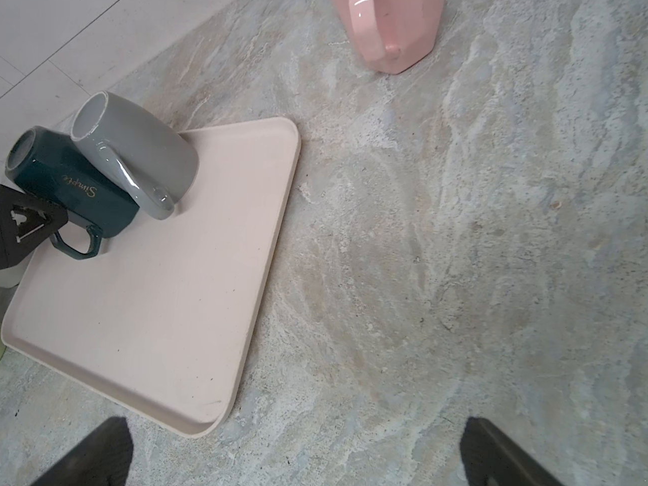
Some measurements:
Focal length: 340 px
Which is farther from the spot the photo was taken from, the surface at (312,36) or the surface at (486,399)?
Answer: The surface at (312,36).
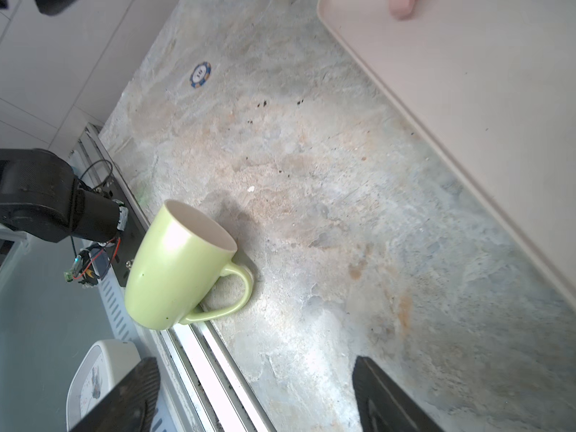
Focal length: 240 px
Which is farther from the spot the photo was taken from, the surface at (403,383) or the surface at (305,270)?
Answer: The surface at (305,270).
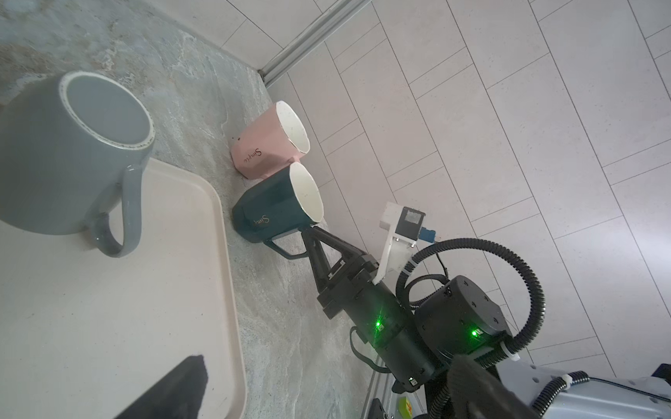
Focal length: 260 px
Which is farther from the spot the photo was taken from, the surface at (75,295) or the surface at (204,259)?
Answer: The surface at (204,259).
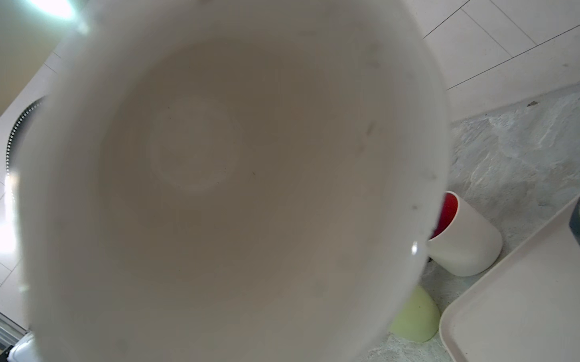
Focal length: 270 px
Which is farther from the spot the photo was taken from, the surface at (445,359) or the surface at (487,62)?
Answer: The surface at (487,62).
